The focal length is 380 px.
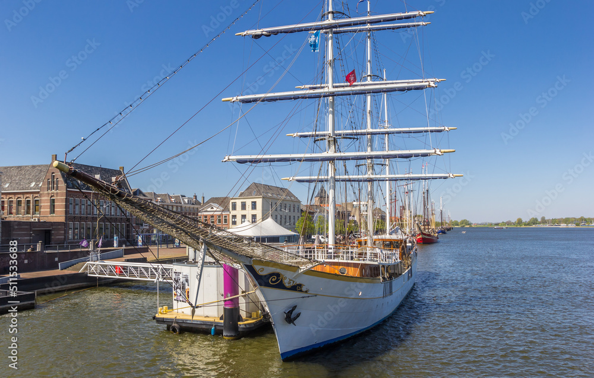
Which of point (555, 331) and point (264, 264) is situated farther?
point (555, 331)

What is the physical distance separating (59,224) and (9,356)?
32.6m

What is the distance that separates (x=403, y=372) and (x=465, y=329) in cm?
685

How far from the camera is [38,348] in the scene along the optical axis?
15703 mm

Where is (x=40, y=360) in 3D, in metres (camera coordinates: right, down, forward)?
(-9.71, 6.51, 14.51)

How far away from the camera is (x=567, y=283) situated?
103 feet

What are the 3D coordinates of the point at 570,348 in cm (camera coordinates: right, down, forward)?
(1159, 677, 1622)

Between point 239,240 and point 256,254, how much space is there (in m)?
0.78

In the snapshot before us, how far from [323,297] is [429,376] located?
4531mm

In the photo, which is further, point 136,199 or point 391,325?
point 391,325

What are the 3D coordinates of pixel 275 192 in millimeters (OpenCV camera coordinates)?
(-3949, 667, 71688)

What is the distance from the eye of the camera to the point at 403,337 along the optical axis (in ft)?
58.0

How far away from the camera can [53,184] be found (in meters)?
45.0

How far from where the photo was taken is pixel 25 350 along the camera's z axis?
15500 mm

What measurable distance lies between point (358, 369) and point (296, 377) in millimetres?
2369

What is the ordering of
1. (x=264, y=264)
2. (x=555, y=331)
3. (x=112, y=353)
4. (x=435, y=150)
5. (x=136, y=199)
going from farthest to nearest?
(x=435, y=150) → (x=555, y=331) → (x=112, y=353) → (x=264, y=264) → (x=136, y=199)

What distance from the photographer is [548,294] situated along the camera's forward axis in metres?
26.9

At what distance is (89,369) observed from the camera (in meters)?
13.8

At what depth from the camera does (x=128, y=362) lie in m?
14.4

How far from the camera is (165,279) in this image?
976 inches

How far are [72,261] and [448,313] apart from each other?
30.0 m

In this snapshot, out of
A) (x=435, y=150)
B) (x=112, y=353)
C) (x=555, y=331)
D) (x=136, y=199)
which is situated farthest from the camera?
(x=435, y=150)

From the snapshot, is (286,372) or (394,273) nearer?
(286,372)
